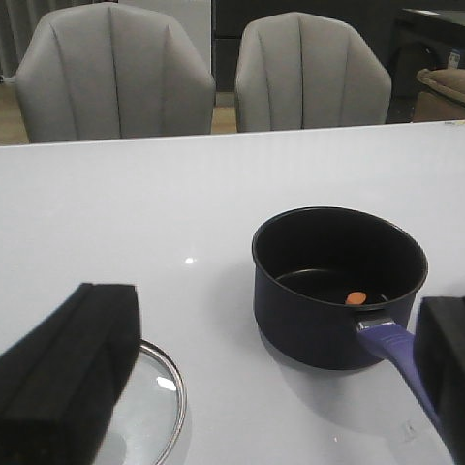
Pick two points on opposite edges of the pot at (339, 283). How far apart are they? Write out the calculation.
True span ≈ 14.7 cm
Edge pixels: (256, 321), (409, 312)
Span in pixels = √((409 - 256)² + (321 - 312)²) = 153 px
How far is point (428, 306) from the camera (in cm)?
10.0
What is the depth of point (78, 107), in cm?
125.9
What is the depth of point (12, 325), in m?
0.468
